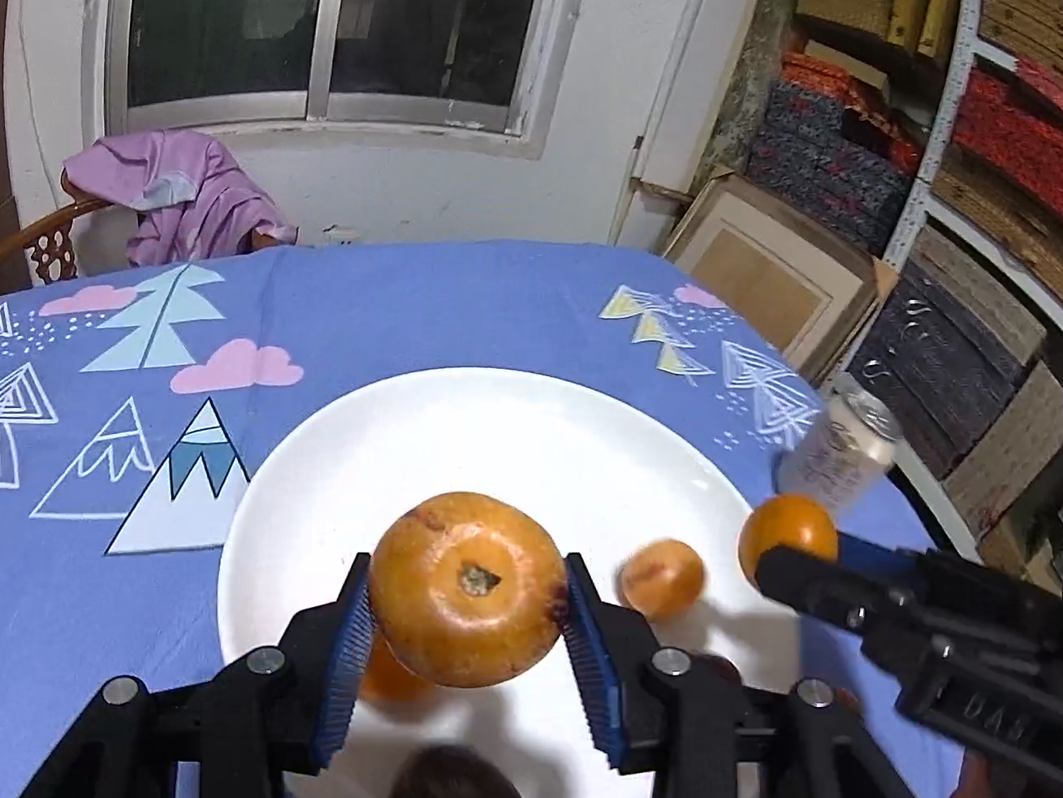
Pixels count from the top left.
### Reading the picture downward from its upper edge, which comes last, the drink can at pixel (841, 456) or the speckled orange-brown fruit at pixel (467, 577)?
The speckled orange-brown fruit

### Told to pick the object farther right in the photo, which should the robot choose: the speckled orange-brown fruit at pixel (467, 577) or the drink can at pixel (841, 456)?
The drink can

### If the picture were mirrored vertically, on which side of the drink can at pixel (841, 456) would the speckled orange-brown fruit at pixel (467, 577) show up, right or left?
Left

### If they were exactly equal in size, which would fill more of the frame: the speckled orange-brown fruit at pixel (467, 577) or the drink can at pixel (841, 456)?
The speckled orange-brown fruit

### A robot reported the drink can at pixel (841, 456) as the more distant object compared with the speckled orange-brown fruit at pixel (467, 577). Was that report accurate?
Yes

